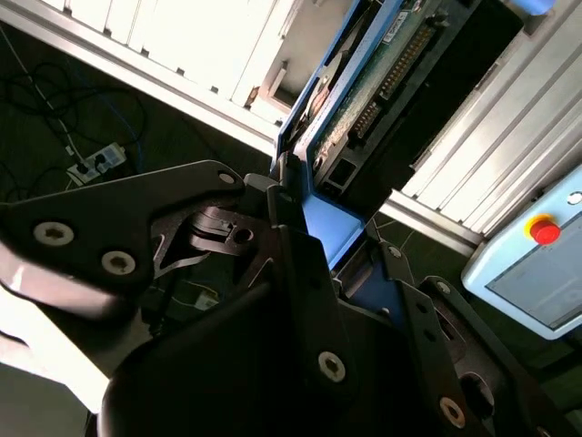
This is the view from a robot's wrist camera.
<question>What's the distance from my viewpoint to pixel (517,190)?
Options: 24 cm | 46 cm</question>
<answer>46 cm</answer>
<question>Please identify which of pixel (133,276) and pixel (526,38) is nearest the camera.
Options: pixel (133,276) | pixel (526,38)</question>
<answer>pixel (133,276)</answer>
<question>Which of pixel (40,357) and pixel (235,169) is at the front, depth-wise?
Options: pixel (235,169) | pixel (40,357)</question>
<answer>pixel (40,357)</answer>
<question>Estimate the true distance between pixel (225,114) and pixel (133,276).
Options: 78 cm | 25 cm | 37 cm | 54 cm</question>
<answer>37 cm</answer>
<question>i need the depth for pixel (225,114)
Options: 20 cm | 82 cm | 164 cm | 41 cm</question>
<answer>41 cm</answer>
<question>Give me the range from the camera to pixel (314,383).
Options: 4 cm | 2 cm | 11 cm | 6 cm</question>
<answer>6 cm</answer>
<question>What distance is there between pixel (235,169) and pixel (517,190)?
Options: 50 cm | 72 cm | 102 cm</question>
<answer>102 cm</answer>
